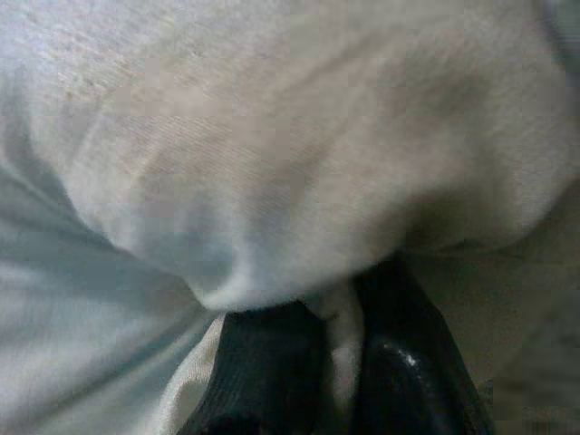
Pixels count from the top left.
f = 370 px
The range from the camera to the spot at pixel (114, 294) is 88 millimeters.
The range from the camera to the spot at pixel (331, 304) is 60 millimeters.
The range from the camera to the spot at pixel (478, 301) is 93 millimeters.
The range from the camera to the spot at pixel (111, 336) is 88 millimeters.
The range from the camera to the spot at pixel (473, 237) is 62 millimeters.
The range from the camera to the spot at pixel (362, 379) is 61 millimeters.
